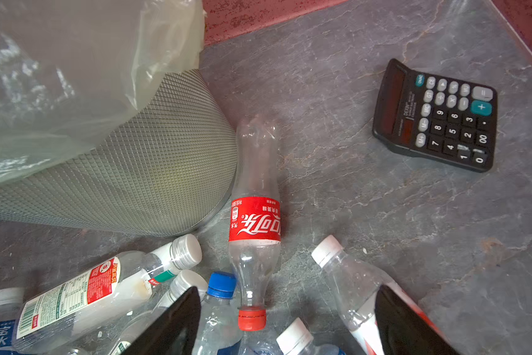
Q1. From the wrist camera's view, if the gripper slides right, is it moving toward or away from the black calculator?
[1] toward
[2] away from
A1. 1

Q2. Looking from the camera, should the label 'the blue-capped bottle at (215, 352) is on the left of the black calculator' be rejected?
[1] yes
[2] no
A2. 2

